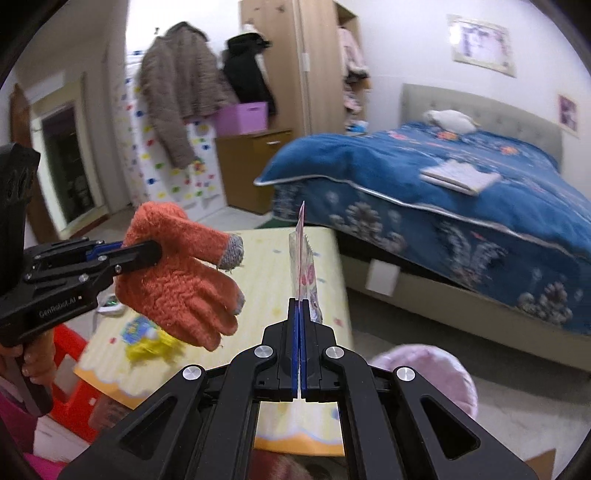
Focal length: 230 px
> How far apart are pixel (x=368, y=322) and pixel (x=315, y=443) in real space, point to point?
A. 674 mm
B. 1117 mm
A
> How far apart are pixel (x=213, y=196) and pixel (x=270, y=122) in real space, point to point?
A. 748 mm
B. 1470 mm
A
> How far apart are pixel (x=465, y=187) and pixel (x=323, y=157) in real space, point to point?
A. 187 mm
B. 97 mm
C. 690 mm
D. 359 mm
D
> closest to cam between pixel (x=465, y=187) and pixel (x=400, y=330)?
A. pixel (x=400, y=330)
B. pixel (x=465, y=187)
B
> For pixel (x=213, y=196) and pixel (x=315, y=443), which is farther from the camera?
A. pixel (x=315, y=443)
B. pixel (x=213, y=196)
B
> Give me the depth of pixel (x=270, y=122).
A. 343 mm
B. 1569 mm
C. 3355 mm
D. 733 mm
B
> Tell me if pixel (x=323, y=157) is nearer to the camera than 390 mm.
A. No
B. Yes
A
